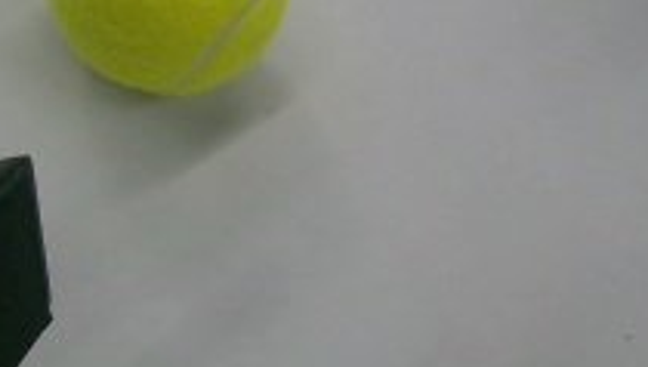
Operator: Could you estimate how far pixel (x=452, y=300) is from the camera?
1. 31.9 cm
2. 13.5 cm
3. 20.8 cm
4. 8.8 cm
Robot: 3
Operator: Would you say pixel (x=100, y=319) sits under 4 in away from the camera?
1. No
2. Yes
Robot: 1
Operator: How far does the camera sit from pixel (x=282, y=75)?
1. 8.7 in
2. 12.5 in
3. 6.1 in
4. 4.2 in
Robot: 1
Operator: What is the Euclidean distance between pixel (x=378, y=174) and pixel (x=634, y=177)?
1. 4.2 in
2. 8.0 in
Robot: 1
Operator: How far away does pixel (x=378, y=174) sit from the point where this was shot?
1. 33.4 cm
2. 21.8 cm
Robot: 2
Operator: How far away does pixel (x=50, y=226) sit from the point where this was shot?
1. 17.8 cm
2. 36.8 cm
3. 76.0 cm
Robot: 1
